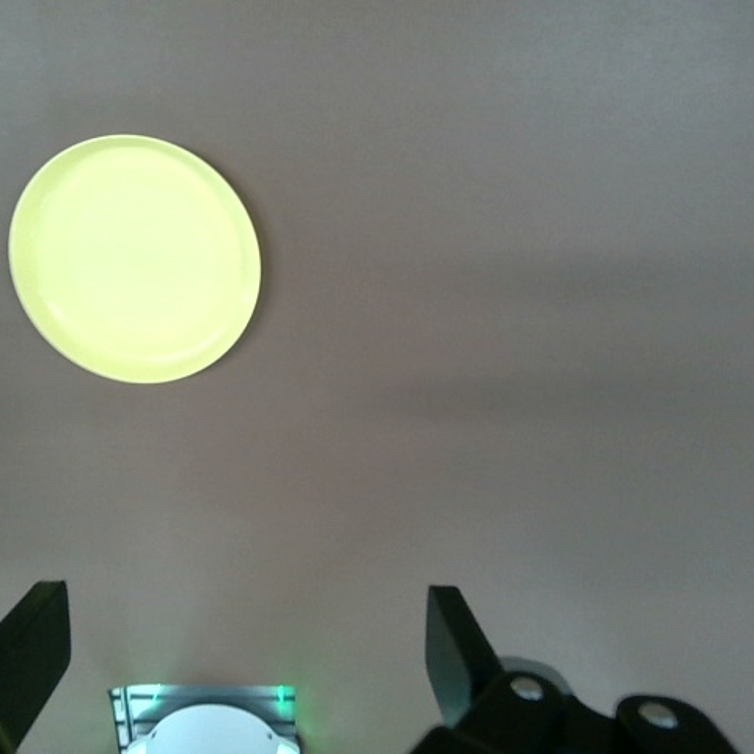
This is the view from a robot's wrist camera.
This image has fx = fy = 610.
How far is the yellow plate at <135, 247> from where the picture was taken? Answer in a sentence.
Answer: The yellow plate at <135, 247> has a depth from the camera of 45.7 centimetres.
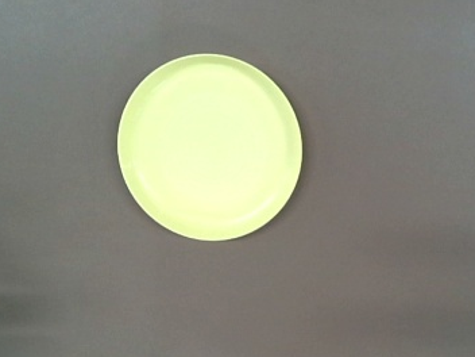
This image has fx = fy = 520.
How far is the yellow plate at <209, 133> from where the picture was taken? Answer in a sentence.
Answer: The yellow plate at <209, 133> has a depth from the camera of 53.1 centimetres.
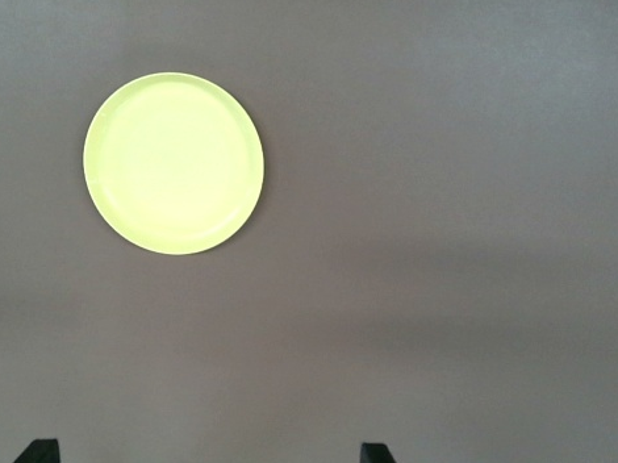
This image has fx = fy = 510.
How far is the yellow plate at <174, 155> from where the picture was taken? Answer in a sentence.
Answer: The yellow plate at <174, 155> has a depth from the camera of 53.2 centimetres.
